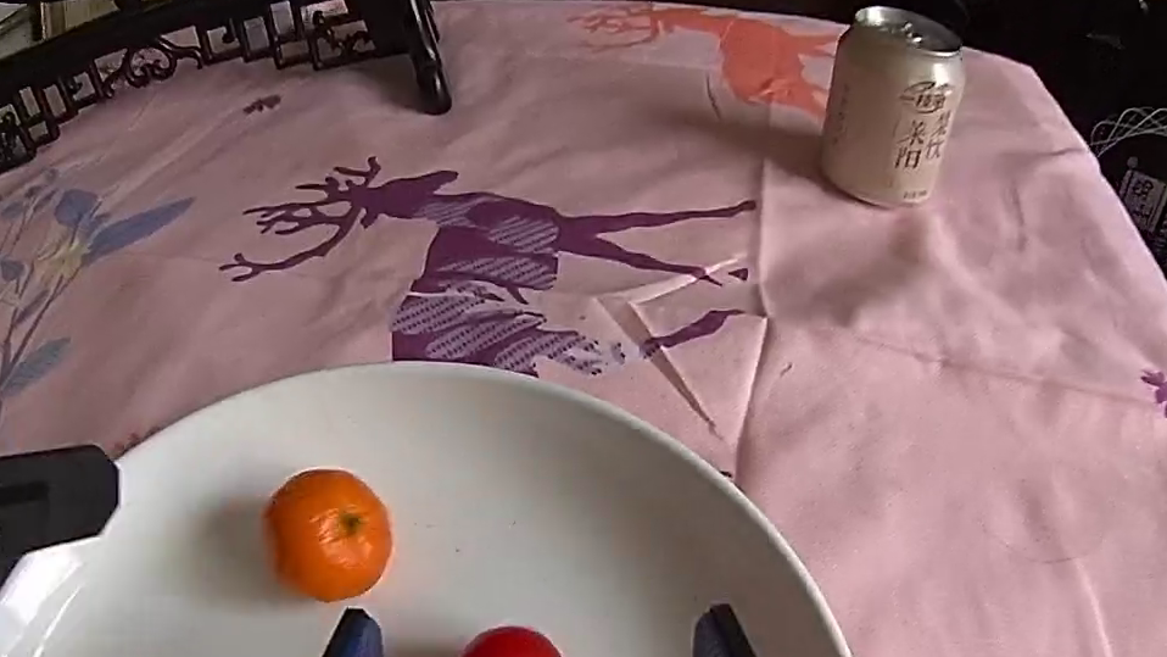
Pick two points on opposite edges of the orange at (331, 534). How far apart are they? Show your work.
True size ≈ 3.7 cm
Edge pixels: (269, 545), (391, 524)
Size in pixels = √((391 − 269)² + (545 − 524)²) = 124 px
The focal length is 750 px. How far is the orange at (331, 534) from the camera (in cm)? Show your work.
Depth = focal length × true size / size in pixels = 750 × 3.7 / 124 = 22.4 cm
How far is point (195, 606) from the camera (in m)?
0.215
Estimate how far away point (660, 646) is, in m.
0.199
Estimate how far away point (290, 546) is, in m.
0.201
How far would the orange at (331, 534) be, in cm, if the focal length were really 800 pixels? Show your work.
Depth = focal length × true size / size in pixels = 800 × 3.7 / 124 = 23.9 cm
